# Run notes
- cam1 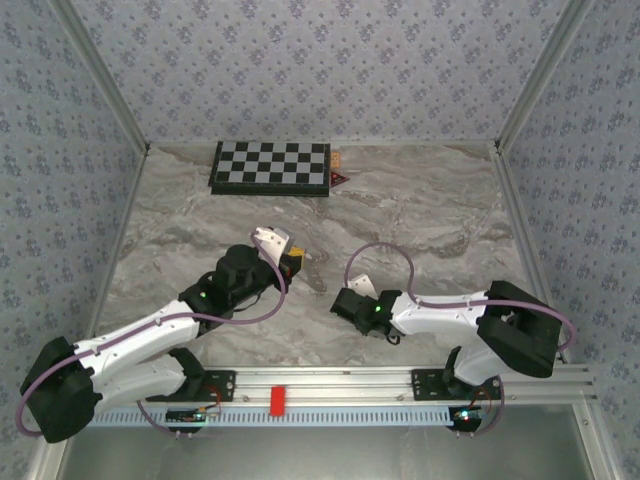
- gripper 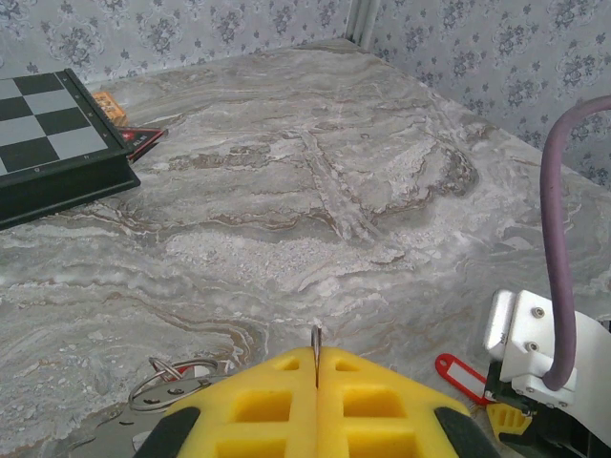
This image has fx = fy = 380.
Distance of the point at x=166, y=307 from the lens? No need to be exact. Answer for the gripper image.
Roughly 12 inches
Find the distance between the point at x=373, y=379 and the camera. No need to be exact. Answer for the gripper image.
Roughly 3 inches
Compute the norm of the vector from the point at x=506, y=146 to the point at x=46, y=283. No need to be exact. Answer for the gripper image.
Roughly 23 inches
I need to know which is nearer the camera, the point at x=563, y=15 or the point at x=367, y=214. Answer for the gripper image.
The point at x=367, y=214
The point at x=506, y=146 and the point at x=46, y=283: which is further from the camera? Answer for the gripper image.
The point at x=506, y=146
